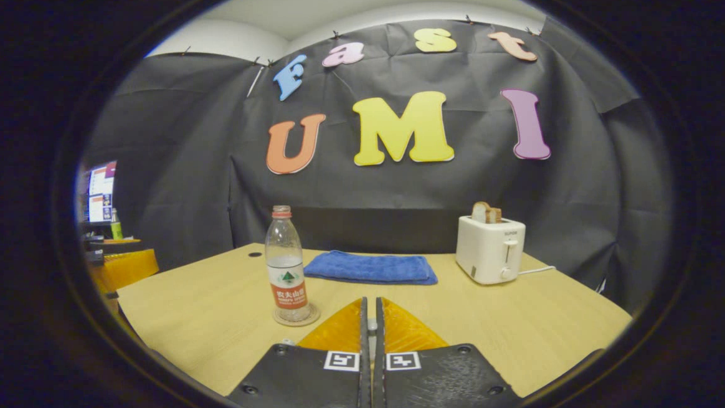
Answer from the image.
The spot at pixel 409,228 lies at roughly 673 mm from the camera.
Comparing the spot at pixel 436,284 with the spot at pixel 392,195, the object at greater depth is the spot at pixel 392,195.
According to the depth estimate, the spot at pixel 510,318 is 240 mm from the camera.
